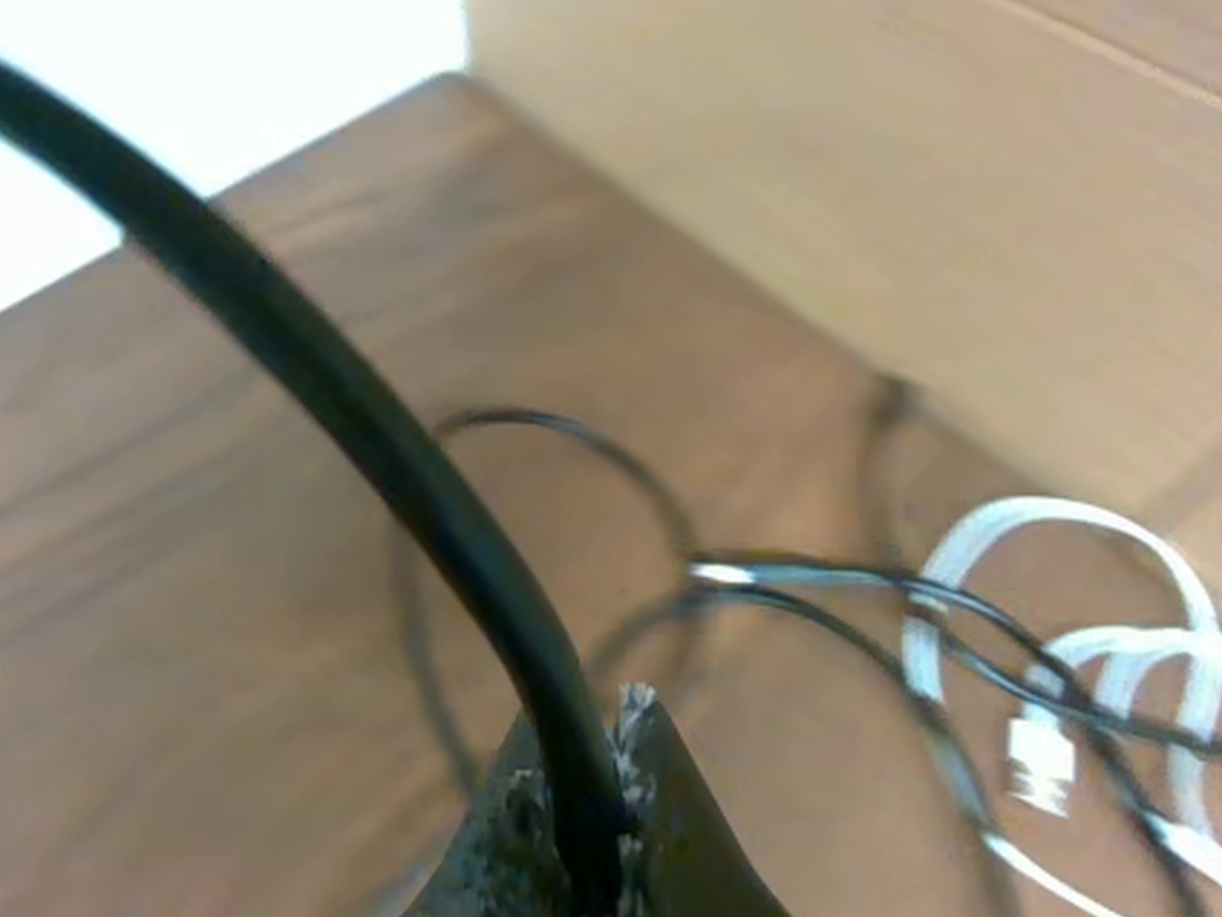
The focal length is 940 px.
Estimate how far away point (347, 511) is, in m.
0.371
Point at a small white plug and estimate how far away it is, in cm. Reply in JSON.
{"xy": [1044, 751], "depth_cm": 32.2}
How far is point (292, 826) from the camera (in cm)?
30.7
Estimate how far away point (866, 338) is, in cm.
41.7
